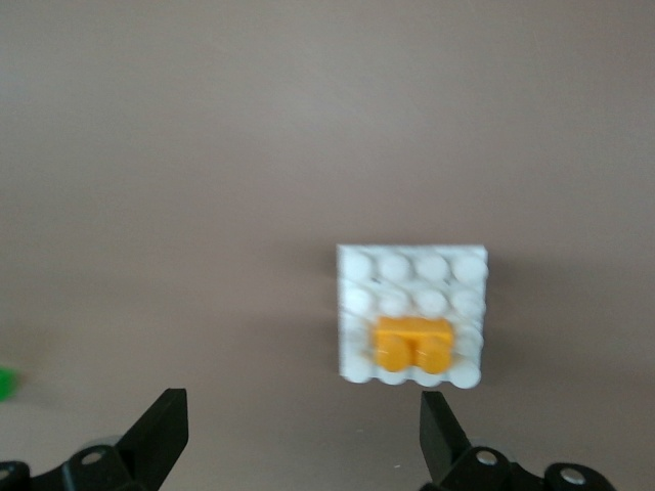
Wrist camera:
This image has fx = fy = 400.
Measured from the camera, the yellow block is 32 cm away.
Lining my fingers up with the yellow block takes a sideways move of 8 cm right.
